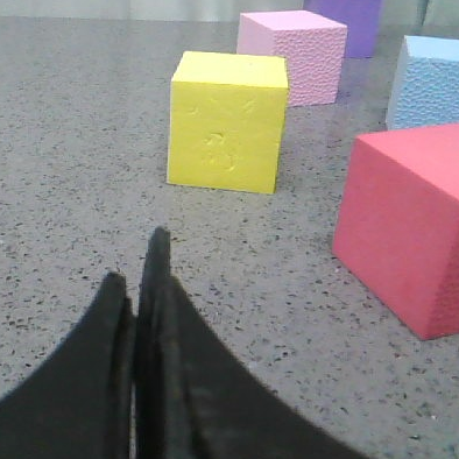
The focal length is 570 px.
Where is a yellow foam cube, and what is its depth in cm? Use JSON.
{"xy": [230, 98], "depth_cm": 29.6}
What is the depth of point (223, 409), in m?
0.071
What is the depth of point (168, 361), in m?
0.085
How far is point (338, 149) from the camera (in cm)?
37.4
